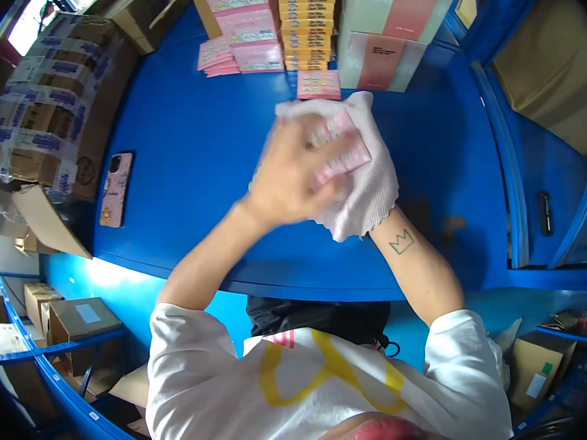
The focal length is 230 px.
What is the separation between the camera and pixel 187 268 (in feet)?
0.928

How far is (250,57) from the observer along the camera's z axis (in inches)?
13.38

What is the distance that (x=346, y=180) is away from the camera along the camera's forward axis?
0.280 metres

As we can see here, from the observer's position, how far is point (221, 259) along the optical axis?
0.885ft

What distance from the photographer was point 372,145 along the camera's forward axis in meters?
0.252

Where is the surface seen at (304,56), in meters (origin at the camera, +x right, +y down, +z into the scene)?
(0.018, -0.295, 0.328)

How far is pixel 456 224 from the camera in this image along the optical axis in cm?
31.2

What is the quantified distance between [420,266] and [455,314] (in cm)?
9.4

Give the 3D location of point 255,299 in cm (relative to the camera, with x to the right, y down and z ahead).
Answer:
(-10.1, 21.4, 57.4)

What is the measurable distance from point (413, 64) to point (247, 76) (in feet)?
1.091

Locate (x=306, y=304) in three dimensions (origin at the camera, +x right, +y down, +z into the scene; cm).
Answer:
(3.2, 21.6, 54.9)

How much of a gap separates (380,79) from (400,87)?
0.045 meters

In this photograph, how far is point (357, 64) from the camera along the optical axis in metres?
0.292

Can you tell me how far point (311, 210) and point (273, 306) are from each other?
0.370m

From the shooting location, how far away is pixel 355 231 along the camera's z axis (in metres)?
0.315

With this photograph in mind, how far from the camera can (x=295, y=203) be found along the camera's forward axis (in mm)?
263
